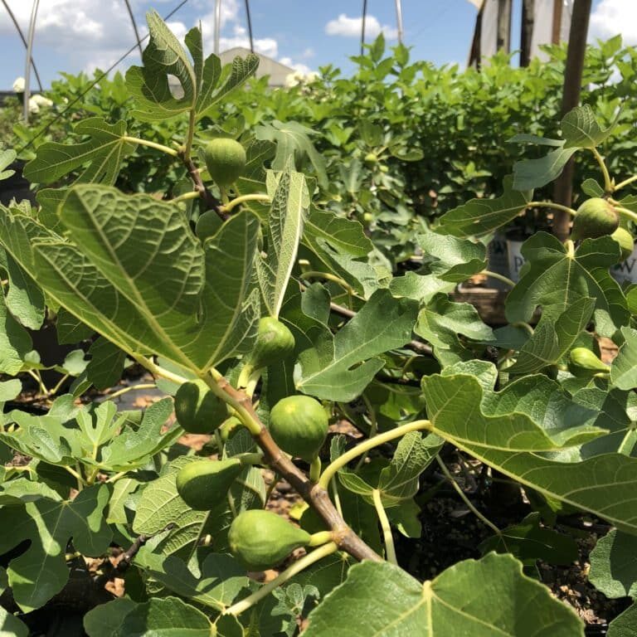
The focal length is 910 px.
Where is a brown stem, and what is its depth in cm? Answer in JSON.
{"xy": [302, 483], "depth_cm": 49.4}
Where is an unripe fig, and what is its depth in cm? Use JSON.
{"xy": [264, 539], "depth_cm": 46.7}
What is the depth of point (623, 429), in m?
0.579
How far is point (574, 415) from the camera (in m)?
0.486
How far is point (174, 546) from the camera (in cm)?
60.8
